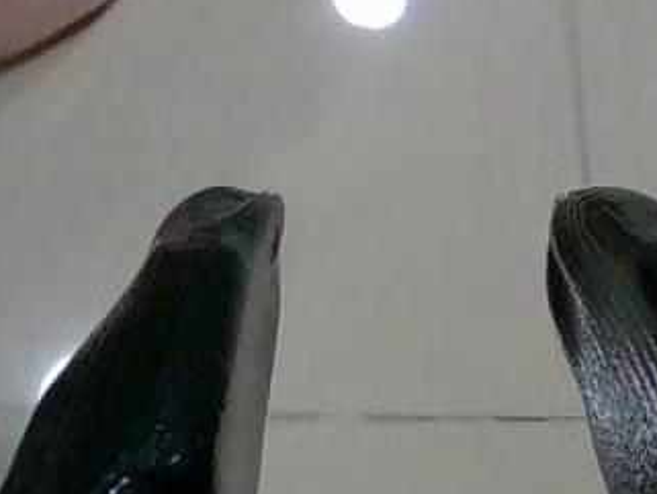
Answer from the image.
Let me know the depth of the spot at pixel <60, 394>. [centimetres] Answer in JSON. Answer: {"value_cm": 6.7}
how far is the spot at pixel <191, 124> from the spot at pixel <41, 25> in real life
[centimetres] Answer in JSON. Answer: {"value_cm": 12.4}
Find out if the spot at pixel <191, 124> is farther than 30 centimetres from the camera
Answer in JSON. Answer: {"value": true}
